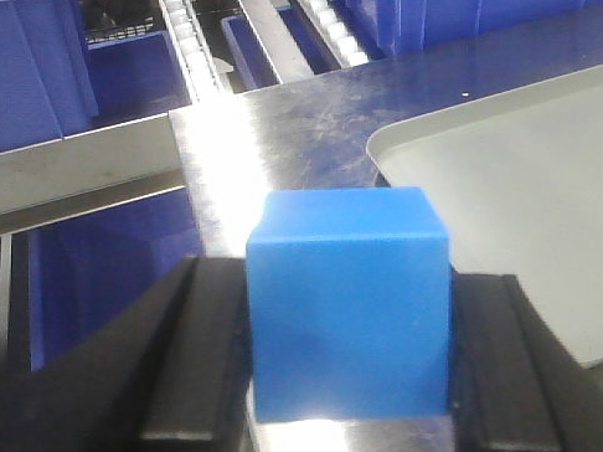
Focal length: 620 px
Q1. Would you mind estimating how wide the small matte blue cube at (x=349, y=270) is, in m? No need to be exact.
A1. 0.03 m

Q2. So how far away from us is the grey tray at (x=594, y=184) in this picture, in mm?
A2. 428 mm

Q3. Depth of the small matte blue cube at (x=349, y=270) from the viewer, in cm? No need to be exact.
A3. 10 cm

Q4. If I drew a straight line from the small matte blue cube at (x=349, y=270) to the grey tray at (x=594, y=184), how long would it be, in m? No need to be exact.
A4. 0.37 m

